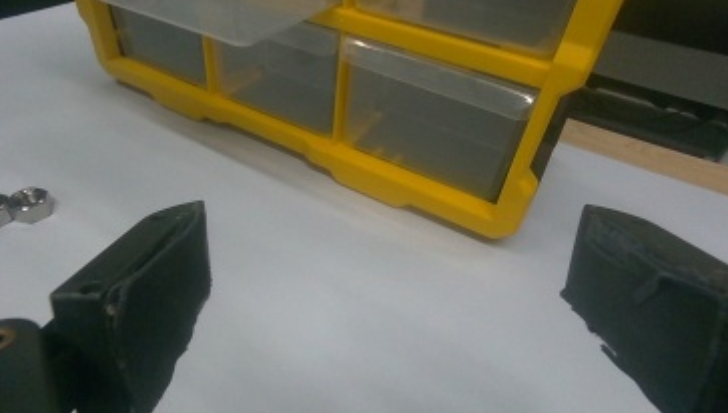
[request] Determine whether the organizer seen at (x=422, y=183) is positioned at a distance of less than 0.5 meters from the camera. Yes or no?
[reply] yes
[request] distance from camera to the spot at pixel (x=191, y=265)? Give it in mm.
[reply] 81 millimeters
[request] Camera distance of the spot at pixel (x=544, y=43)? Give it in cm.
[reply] 22 centimeters
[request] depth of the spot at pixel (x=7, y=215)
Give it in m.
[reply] 0.26 meters
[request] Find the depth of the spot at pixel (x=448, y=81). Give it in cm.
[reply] 24 centimeters
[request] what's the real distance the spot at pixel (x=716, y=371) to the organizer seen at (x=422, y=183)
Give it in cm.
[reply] 23 centimeters
